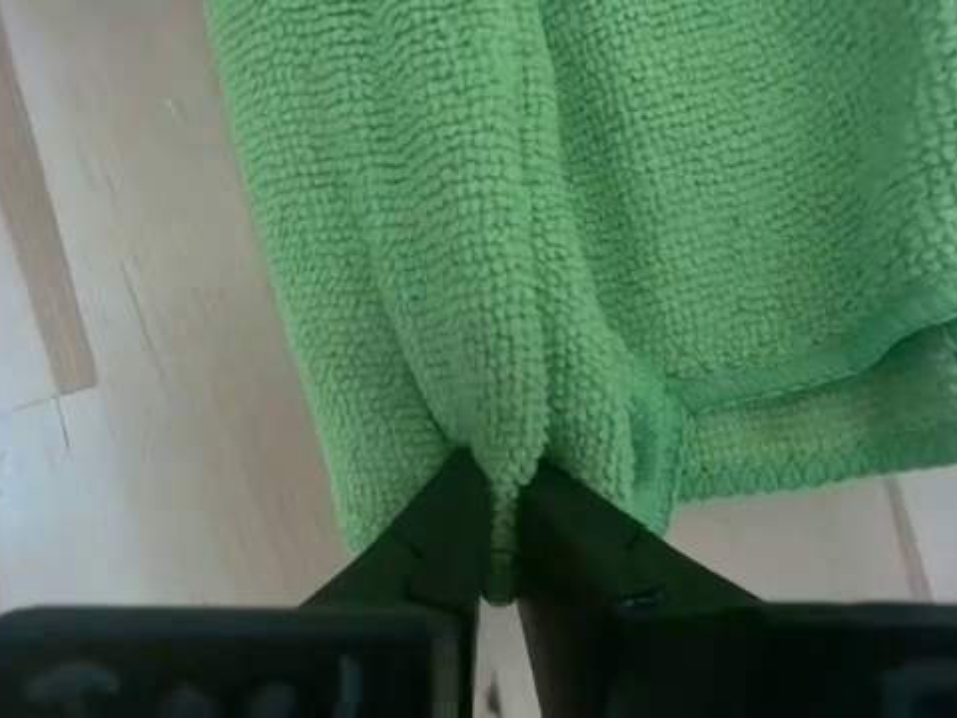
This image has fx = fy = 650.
TCP correction for the green towel seen at (640,216):
right 0.02 metres and up 0.04 metres
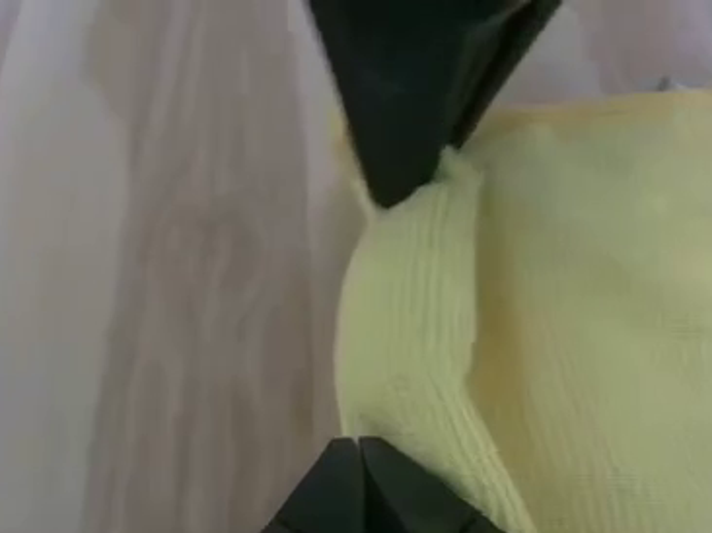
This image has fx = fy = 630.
TCP correction for the bright yellow microfiber towel seen at (623,333):
right 0.07 metres and up 0.01 metres
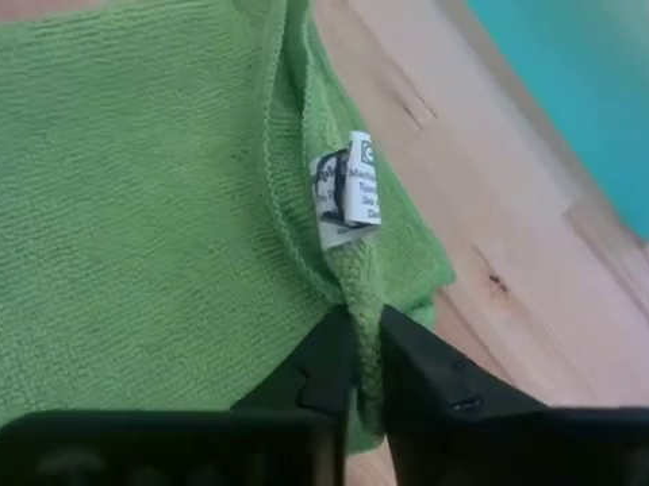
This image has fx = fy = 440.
TCP correction for the green towel seen at (114,277):
left 0.07 metres and up 0.00 metres
